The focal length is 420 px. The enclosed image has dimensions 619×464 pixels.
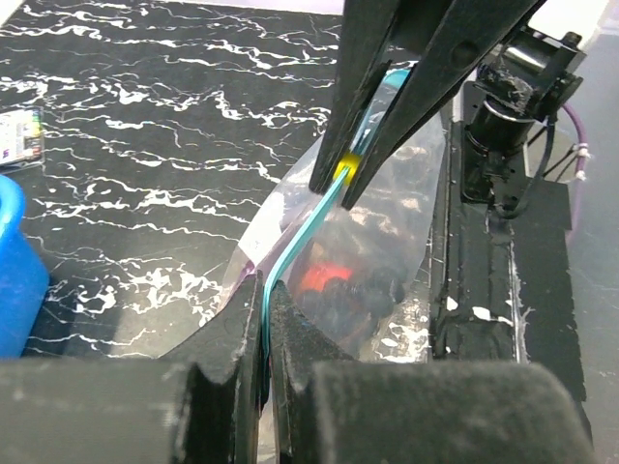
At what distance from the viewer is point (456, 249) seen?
0.452 meters

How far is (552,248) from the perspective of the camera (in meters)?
0.454

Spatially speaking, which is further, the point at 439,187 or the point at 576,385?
the point at 439,187

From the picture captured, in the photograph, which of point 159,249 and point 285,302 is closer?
point 285,302

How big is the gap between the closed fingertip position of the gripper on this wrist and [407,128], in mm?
79

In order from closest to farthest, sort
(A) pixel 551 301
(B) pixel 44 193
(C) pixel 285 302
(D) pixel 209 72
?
(C) pixel 285 302, (A) pixel 551 301, (B) pixel 44 193, (D) pixel 209 72

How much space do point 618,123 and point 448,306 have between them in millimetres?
354

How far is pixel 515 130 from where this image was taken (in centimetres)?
47.7

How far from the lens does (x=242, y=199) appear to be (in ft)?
1.565

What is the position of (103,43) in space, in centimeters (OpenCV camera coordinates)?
(-32.1, -29.4, 62.2)

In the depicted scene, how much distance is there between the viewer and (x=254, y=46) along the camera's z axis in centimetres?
62.2

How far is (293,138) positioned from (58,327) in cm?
34.0

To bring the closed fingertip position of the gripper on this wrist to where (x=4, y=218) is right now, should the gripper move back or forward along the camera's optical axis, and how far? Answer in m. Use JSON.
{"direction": "forward", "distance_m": 0.157}

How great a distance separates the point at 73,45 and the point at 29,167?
0.247 meters

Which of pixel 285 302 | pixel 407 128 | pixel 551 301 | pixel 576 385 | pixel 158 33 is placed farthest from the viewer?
pixel 158 33

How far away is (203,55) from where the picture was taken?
24.05 inches

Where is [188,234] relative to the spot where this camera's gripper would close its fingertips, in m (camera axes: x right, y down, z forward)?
(-0.118, -0.018, 0.302)

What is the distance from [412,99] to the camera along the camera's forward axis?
151mm

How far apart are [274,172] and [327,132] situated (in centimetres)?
33.4

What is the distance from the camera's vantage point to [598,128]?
551mm

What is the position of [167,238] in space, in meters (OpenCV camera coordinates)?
(-0.155, 0.007, 0.446)

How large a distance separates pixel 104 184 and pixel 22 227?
103 millimetres

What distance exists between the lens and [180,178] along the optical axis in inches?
19.29

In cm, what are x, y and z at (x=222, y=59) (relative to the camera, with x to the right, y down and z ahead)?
(-12.8, -25.4, 60.6)

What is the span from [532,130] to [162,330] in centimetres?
49.2

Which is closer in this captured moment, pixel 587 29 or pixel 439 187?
pixel 587 29

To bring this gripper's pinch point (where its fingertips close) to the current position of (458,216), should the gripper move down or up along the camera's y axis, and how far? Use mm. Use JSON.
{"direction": "up", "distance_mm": 38}
